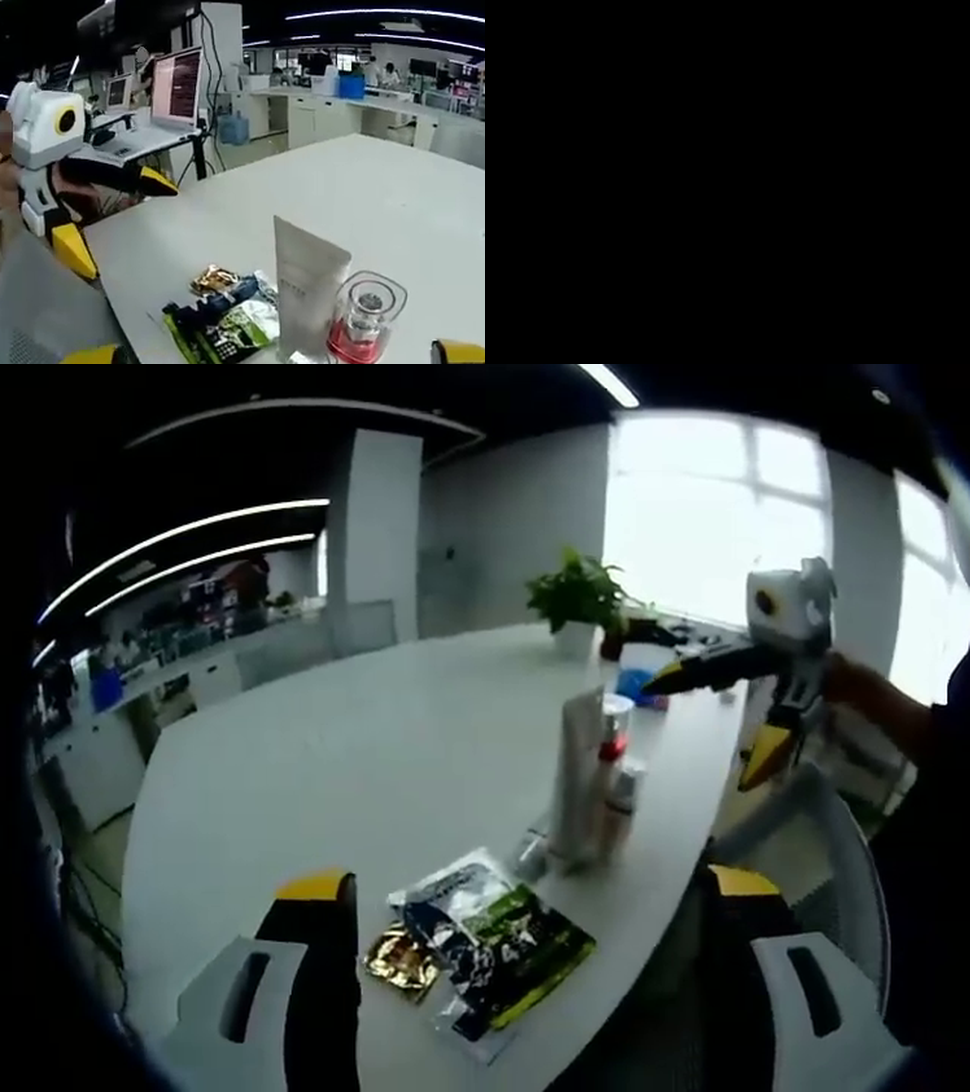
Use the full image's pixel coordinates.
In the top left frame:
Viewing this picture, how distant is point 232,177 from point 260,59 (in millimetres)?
5567

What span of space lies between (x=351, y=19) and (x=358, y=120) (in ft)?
11.585

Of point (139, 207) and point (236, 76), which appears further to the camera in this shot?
point (236, 76)

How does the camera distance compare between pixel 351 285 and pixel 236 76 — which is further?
pixel 236 76

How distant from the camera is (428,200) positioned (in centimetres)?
55.8

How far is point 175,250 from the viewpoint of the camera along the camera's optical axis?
466 millimetres

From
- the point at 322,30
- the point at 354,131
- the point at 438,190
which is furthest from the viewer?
the point at 322,30

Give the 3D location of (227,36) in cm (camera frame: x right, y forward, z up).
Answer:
(-33.4, 437.3, 259.0)

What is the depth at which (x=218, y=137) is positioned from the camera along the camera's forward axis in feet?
13.311

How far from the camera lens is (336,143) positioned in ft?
3.410

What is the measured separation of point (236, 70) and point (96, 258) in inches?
163.47

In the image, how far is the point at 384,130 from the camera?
3.118m

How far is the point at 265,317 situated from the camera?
30.7cm

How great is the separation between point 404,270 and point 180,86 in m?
0.732

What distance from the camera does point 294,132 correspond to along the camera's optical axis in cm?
318.8

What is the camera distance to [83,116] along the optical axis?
0.242 metres

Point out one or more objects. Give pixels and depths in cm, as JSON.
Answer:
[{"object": "pale grey tube", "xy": [305, 280], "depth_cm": 16.3}, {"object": "bottle", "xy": [357, 332], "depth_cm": 13.2}]

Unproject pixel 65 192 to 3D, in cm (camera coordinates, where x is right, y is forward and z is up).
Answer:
(-18.8, 24.6, -0.3)
